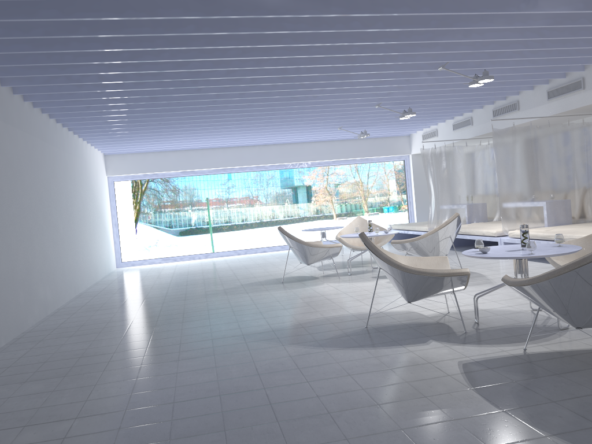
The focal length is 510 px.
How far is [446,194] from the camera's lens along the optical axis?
9.49 metres

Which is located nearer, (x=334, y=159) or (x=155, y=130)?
(x=155, y=130)

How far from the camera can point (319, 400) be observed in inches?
104

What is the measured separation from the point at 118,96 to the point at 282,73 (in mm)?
1965

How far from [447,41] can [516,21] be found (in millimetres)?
767

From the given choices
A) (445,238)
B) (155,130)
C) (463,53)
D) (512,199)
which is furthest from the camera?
(155,130)

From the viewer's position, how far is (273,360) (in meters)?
3.40

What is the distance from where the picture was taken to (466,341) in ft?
11.3

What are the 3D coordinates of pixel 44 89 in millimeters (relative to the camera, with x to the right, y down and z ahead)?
(-2701, -1420, 5513)

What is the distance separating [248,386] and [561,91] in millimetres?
6513

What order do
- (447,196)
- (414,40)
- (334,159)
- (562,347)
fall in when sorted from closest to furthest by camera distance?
(562,347), (414,40), (447,196), (334,159)

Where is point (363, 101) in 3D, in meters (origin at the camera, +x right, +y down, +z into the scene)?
(1.01, -1.80, 7.67)

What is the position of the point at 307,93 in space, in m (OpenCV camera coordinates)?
(0.16, -1.70, 6.79)

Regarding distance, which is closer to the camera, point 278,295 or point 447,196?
point 278,295

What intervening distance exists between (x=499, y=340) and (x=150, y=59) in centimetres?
376

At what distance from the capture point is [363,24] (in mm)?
4375

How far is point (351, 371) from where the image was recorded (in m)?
3.05

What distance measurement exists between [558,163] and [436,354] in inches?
213

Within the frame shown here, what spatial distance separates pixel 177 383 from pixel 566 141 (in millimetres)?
6717

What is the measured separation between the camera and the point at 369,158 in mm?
12275

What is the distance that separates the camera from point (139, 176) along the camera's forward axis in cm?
1126

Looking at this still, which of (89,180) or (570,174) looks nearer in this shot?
(570,174)

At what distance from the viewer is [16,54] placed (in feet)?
14.7
